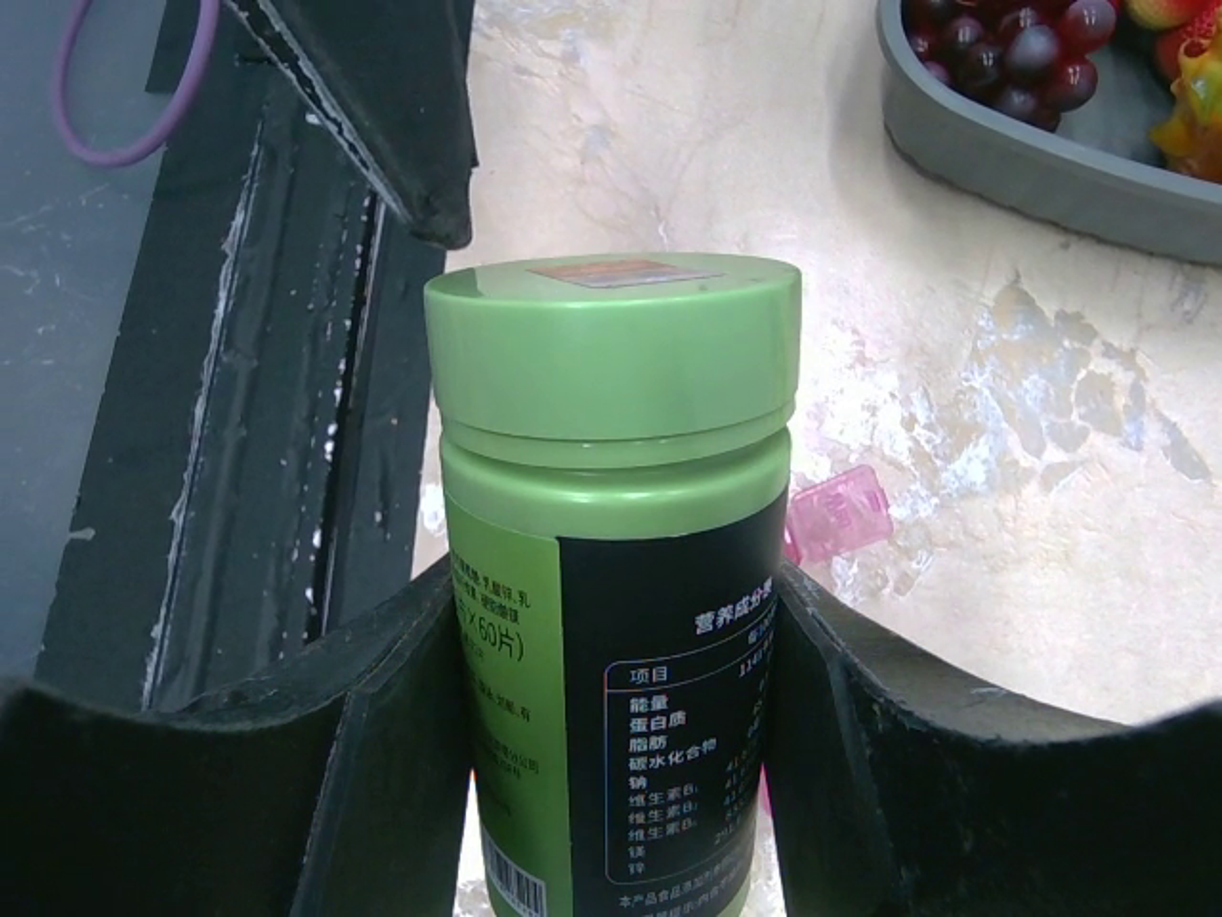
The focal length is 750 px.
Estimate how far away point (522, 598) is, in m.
0.09
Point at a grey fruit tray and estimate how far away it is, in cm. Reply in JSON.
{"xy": [1093, 180], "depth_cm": 29.8}
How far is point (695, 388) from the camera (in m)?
0.08
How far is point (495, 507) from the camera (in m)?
0.09
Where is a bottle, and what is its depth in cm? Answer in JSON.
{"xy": [613, 390], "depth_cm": 8.0}
